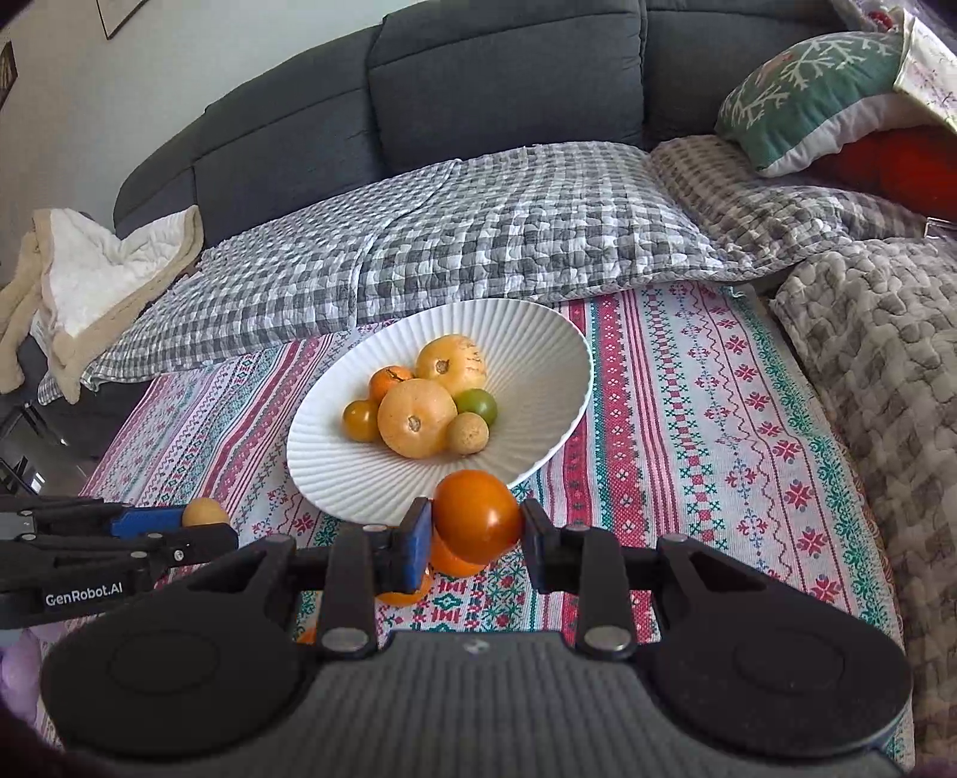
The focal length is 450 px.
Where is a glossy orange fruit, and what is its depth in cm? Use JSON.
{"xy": [476, 521], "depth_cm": 13.1}
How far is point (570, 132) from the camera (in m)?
0.71
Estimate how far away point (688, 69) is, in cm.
57.1
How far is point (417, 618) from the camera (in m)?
0.22
